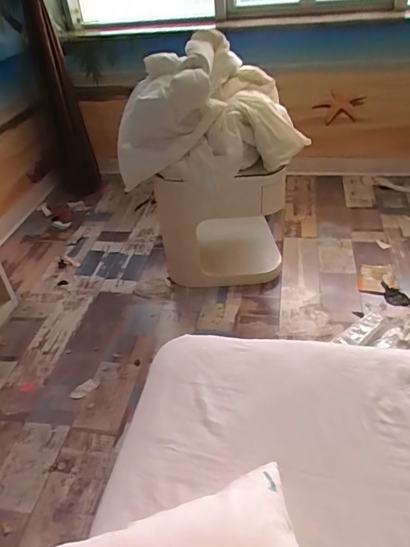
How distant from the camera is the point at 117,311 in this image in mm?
1840

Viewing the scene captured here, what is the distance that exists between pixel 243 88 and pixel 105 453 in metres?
1.338

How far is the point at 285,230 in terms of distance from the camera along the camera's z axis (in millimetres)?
2189

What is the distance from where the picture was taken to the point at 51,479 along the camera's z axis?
1.323 metres

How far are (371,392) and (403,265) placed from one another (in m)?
1.215

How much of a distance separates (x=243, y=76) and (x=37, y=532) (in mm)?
1589

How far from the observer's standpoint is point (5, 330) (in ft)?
6.086

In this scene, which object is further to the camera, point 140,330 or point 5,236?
point 5,236

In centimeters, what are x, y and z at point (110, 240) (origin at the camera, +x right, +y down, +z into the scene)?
(-50.2, -17.5, 225.1)

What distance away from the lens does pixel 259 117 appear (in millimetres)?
1484

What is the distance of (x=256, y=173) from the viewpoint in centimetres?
159.3

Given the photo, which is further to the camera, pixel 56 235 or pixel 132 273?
pixel 56 235

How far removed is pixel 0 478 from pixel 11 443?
4.36 inches

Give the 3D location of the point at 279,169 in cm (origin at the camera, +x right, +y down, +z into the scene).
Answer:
(28.0, -38.8, 158.9)

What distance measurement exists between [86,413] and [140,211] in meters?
1.296

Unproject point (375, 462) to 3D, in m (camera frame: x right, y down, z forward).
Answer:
(0.308, 0.342, 0.769)

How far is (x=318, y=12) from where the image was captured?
1.940 metres

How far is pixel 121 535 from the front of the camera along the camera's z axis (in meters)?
0.592

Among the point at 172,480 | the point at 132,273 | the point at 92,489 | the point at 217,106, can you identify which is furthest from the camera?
the point at 132,273

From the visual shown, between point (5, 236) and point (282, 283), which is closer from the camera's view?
point (282, 283)

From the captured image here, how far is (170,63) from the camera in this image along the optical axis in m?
1.535

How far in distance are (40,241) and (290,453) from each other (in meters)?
1.943

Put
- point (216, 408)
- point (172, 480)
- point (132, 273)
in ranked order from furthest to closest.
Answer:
1. point (132, 273)
2. point (216, 408)
3. point (172, 480)
